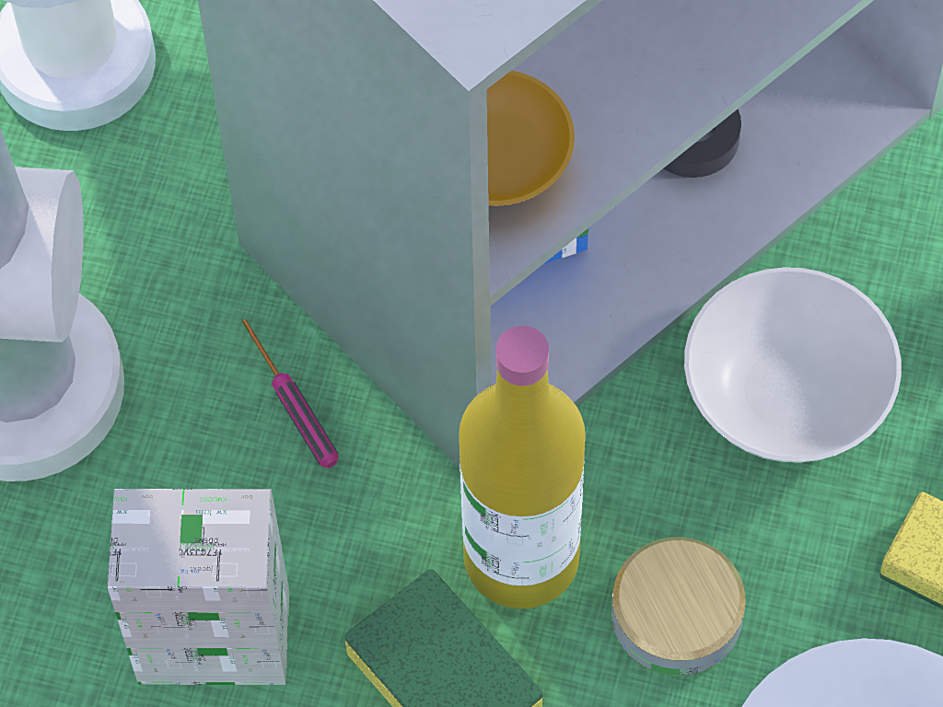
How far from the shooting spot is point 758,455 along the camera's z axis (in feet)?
6.48

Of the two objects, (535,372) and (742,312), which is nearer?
(535,372)

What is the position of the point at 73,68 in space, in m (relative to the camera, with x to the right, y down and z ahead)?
(-0.277, -0.198, 2.108)

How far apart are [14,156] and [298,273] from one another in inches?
9.69

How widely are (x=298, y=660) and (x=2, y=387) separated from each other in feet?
0.85

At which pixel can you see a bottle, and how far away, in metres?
[521,479], 1.801 metres

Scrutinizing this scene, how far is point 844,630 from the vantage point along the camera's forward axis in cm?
196.4

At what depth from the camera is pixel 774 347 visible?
80.78 inches

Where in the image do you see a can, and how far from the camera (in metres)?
(678,606), 1.936 metres

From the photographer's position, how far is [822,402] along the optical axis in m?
2.03

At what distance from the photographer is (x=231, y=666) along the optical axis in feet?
6.31

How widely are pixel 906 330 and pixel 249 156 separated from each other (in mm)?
466

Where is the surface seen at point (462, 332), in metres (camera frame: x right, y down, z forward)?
(-0.005, -0.012, 1.828)

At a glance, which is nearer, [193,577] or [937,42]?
[193,577]

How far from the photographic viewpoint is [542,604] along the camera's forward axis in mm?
1974

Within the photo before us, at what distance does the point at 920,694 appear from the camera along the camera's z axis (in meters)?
1.93

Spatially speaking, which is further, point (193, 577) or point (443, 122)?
point (193, 577)

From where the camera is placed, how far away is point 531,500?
5.967 feet

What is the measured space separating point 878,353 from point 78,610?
556 millimetres
